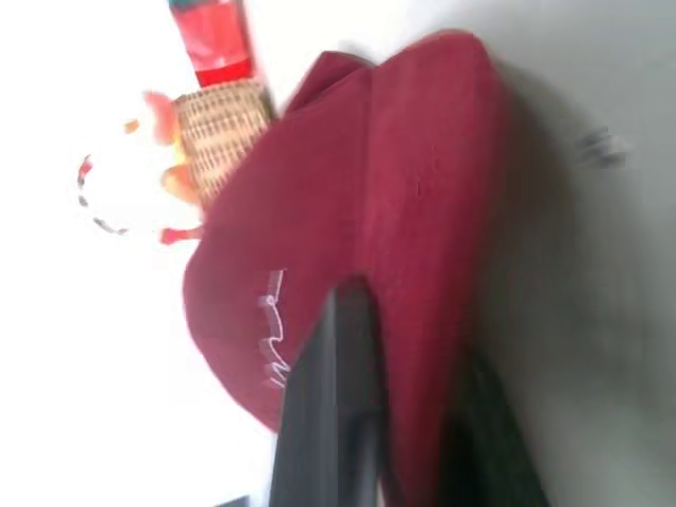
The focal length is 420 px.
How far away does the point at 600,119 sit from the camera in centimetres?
6.5

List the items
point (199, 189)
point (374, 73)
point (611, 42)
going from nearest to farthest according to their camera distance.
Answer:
1. point (611, 42)
2. point (374, 73)
3. point (199, 189)

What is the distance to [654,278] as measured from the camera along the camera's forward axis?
0.06 metres

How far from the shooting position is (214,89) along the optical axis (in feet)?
1.65

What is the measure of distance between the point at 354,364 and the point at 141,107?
561mm

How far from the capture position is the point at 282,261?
0.447ft

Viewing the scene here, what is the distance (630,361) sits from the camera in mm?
70

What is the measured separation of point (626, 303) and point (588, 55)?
0.04 metres

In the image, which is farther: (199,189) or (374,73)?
(199,189)

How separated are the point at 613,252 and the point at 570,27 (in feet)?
0.12

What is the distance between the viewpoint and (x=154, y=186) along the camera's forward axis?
54.7 cm

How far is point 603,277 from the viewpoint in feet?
0.23

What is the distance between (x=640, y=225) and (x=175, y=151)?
1.697 feet

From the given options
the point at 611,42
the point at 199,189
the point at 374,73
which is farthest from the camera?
the point at 199,189

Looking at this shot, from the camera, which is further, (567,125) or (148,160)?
(148,160)

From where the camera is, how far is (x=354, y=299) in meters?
0.08

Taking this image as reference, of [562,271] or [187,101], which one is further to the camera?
[187,101]

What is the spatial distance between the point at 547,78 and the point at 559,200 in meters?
0.02

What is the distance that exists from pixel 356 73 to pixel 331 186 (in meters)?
0.04

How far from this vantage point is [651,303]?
6.4cm

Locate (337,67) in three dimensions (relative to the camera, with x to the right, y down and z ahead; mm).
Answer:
(0, -68, 150)

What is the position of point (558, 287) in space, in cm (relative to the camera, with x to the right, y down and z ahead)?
(4.2, 0.6, 7.9)

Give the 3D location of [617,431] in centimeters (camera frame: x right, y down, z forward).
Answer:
(5.1, 3.2, 7.5)
